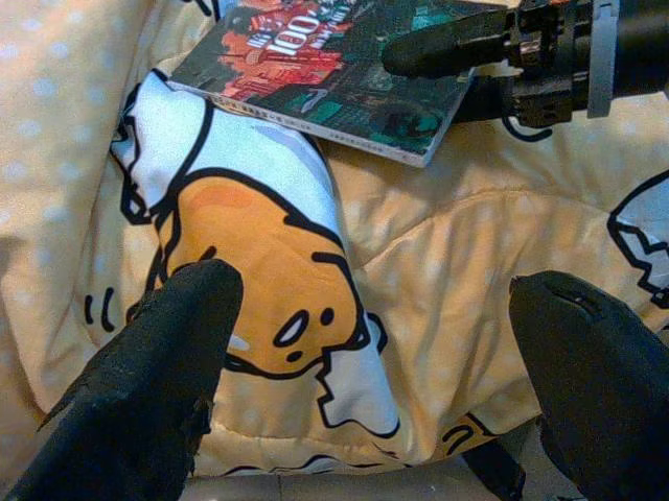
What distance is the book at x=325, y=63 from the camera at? About 0.282m.
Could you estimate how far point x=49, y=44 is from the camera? About 0.218m.
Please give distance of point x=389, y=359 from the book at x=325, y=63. About 0.211m.
